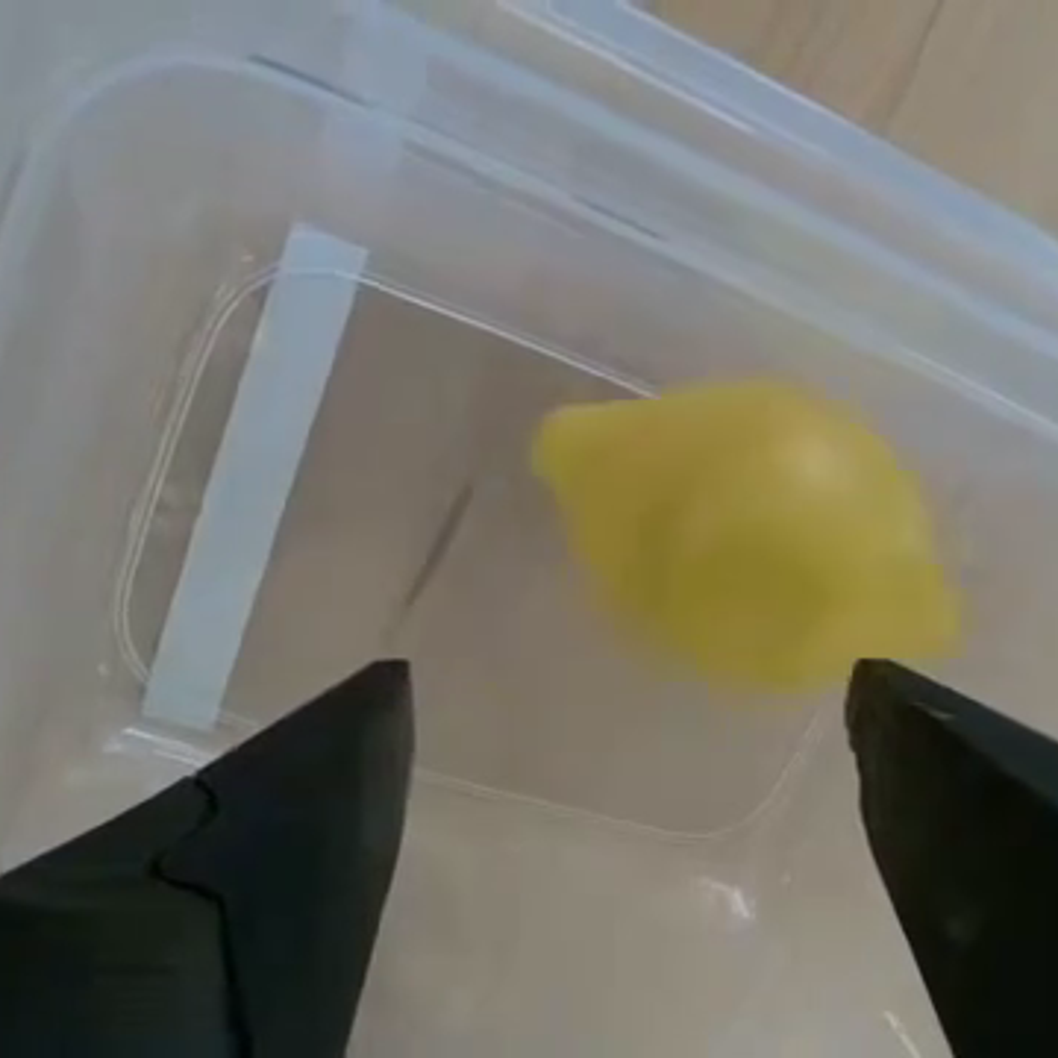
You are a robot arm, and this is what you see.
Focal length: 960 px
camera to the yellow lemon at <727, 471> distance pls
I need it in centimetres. 15.1 cm
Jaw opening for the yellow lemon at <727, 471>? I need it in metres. 0.059 m
